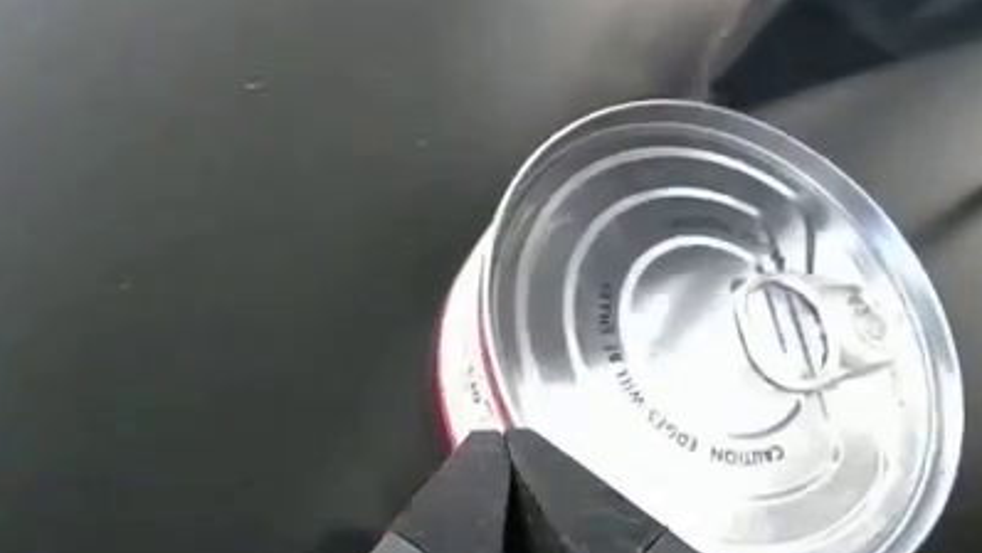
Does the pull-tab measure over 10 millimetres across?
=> Yes.
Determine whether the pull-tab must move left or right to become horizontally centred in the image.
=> Left.
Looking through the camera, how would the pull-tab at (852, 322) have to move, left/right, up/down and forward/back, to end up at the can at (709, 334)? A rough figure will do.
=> 23 millimetres to the left, 2 millimetres down, 2 millimetres back.
